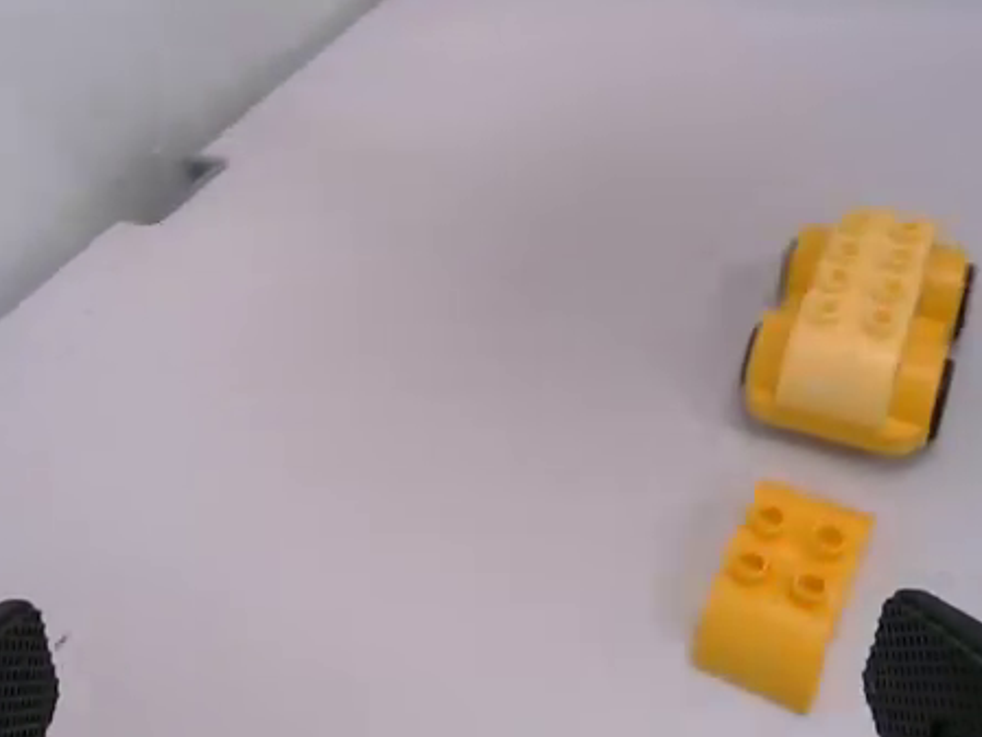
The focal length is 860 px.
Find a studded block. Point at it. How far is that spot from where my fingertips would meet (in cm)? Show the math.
Where the fingertips would meet: at (462, 646), depth ≈ 9.5 cm
Studded block: at (786, 598), depth ≈ 22.4 cm
Ahead = object depth - fingertip depth = 22.4 - 9.5 = 12.9 cm
Right of the fingertips ≈ 8.6 cm
Down from the fingertips ≈ 3.4 cm
Distance = sqrt(ahead^2 + right^2 + down^2) = sqrt(12.9^2 + 8.6^2 + 3.4^2) = 15.9 cm
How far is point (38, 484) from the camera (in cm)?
34.0
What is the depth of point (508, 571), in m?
0.270
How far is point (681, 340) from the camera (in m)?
0.326
